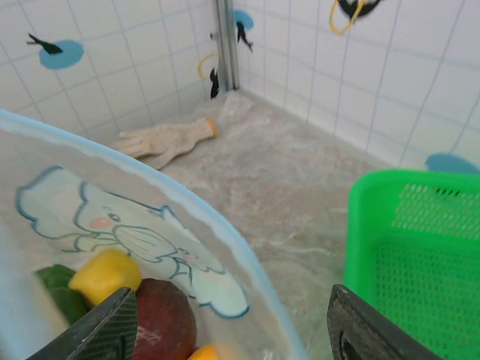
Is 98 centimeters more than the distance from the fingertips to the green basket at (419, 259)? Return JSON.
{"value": true}
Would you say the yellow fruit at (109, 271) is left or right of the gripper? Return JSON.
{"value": "left"}
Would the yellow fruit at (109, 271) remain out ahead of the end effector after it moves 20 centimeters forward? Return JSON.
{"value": false}
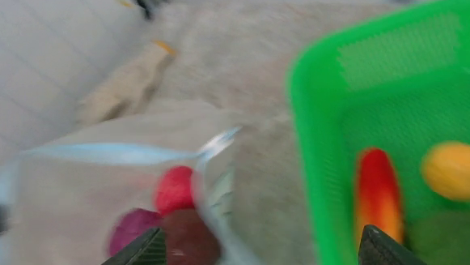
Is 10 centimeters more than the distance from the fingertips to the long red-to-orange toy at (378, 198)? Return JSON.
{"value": false}
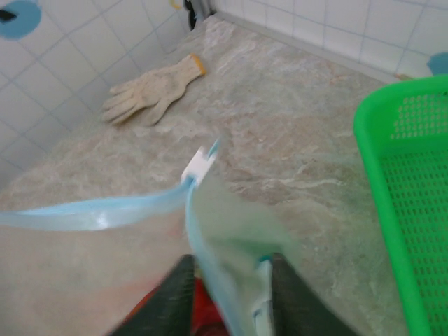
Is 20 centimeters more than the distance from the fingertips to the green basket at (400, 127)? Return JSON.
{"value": false}
